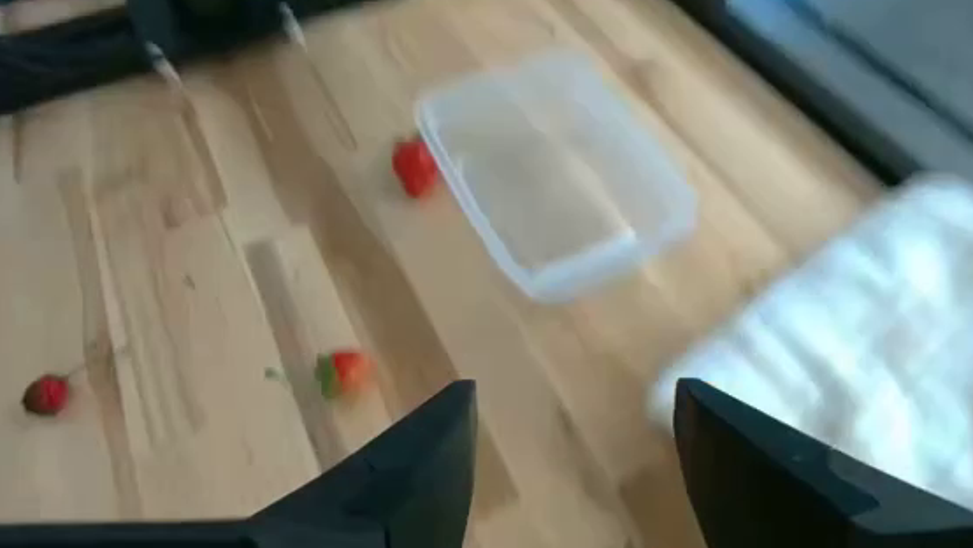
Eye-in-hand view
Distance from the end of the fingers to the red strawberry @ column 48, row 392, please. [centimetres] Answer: 34.4 centimeters
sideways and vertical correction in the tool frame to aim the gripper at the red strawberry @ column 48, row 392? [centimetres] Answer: left by 27.8 centimeters, then down by 9.8 centimeters
